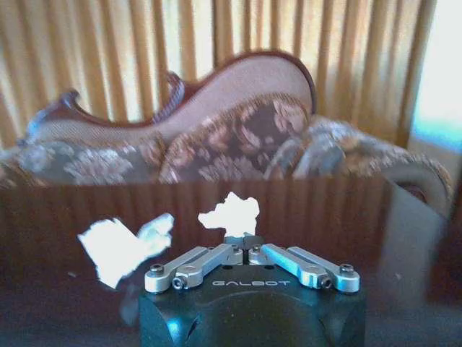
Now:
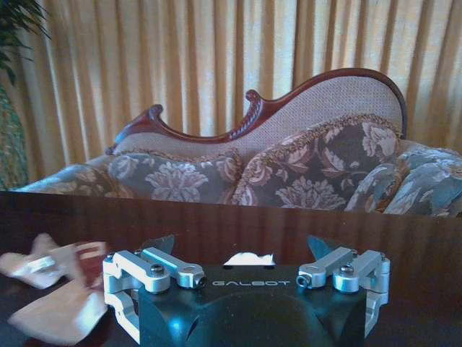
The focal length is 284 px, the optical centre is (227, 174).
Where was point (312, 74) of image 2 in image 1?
[233, 54]
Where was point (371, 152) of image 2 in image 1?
[282, 128]
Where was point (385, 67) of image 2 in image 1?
[298, 48]
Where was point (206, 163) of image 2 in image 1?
[129, 147]
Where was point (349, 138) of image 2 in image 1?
[262, 116]
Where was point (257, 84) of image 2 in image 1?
[179, 66]
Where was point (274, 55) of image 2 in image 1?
[195, 36]
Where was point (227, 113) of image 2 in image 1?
[152, 97]
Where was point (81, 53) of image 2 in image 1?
out of view
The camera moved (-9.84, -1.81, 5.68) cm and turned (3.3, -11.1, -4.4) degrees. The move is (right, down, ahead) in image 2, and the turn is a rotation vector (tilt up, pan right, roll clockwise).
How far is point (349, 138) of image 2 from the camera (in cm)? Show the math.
Match in image 1: (262, 116)
Lens distortion: small
With the camera's turn undone = (262, 116) rotated by (-3.3, 11.1, 4.4) degrees = (323, 136)
Parallax in x = 323 - 349 = -26 px
Pixels from centre = 323 - 227 = 96 px
Depth = (focal length * move right - pixels from centre * move ahead) / parallax = (284 * (-9.84) - 96 * 5.68) / (-26) = (-2794.56 - 545.28) / (-26) = -3339.84 / (-26) = 128.5 cm
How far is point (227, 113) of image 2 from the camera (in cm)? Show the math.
Match in image 1: (152, 97)
Lens distortion: small
With the camera's turn undone = (152, 97) rotated by (-3.3, 11.1, 4.4) degrees = (214, 113)
Parallax in x = 214 - 227 = -13 px
Pixels from centre = 214 - 227 = -13 px
Depth = (focal length * move right - pixels from centre * move ahead) / parallax = (284 * (-9.84) - (-13) * 5.68) / (-13) = (-2794.56 - (-73.84)) / (-13) = -2720.72 / (-13) = 209.3 cm
